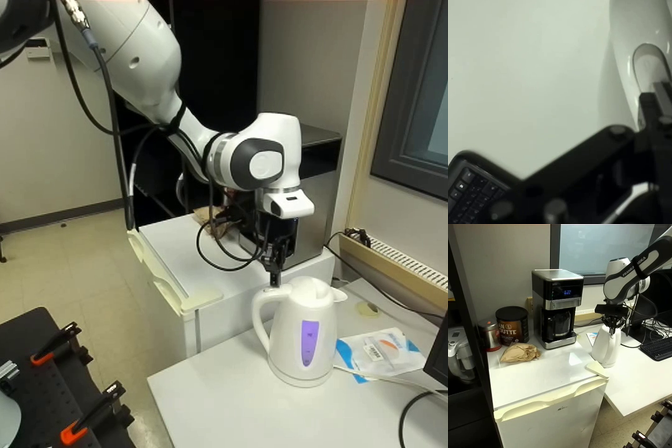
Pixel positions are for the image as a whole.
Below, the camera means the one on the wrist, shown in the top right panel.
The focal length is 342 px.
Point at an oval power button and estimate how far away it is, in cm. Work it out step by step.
Position in the image: (649, 63)
Edges: (633, 72), (666, 61)
Span in pixels = √((666 - 633)² + (72 - 61)²) = 35 px
Real span ≈ 1.8 cm
Distance = focal length · real span / span in pixels = 342 · 1.8 / 35 = 17.6 cm
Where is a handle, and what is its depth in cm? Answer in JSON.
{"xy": [636, 2], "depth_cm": 20.0}
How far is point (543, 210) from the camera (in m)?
0.085
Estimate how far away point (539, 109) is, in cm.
47.6
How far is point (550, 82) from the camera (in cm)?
45.4
